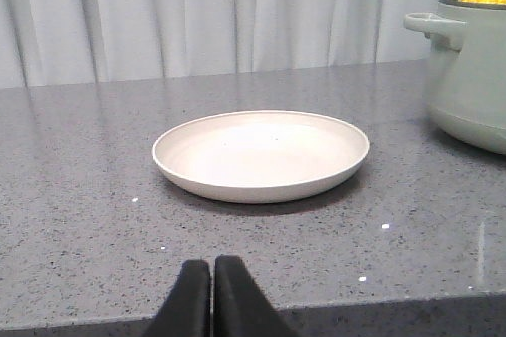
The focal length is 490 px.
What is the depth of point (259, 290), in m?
0.098
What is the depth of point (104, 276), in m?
0.326
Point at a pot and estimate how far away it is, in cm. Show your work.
Location: (483, 92)
Edge pixels: (472, 3), (472, 143)
Size in pixels = 143 - 3 = 140 px
Physical size: about 12.1 cm
Distance from the camera = focal length * physical size / size in pixels = 490 * 12.1 / 140 = 42.4 cm
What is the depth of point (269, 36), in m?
0.849
